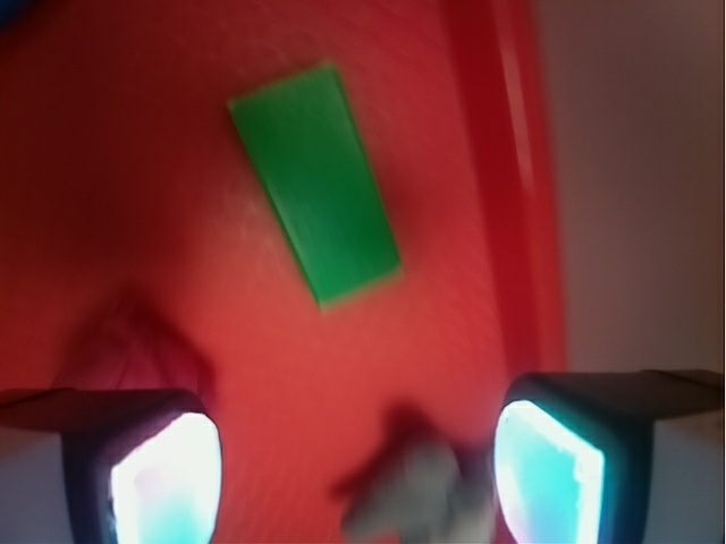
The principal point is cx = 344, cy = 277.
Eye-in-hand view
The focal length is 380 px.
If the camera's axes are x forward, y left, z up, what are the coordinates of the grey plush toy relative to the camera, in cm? (15.6, -3.9, -9.4)
